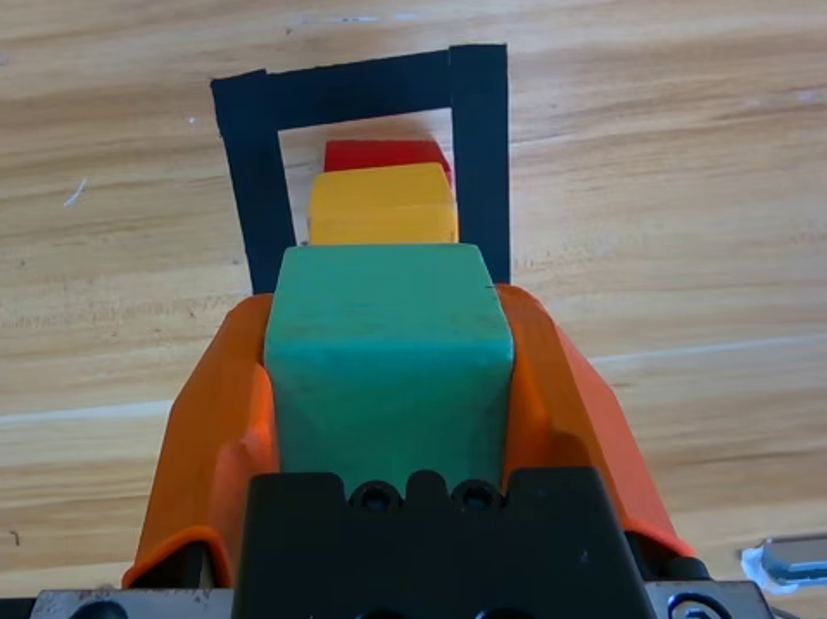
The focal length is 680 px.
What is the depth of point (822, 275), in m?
0.266
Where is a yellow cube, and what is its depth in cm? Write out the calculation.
Position in the image: (384, 204)
Opposite edges: (309, 205), (452, 202)
Span in the image = √((452 − 309)² + (205 − 202)²) = 143 px
True span ≈ 3.8 cm
Depth = focal length × true span ÷ span in the image = 680 × 3.8 ÷ 143 = 18.1 cm
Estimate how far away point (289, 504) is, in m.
0.073
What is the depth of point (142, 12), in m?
0.227
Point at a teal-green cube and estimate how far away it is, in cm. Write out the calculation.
Position in the image: (387, 350)
Opposite edges: (268, 370), (511, 366)
Span in the image = √((511 − 268)² + (370 − 366)²) = 243 px
True span ≈ 3.9 cm
Depth = focal length × true span ÷ span in the image = 680 × 3.9 ÷ 243 = 10.9 cm
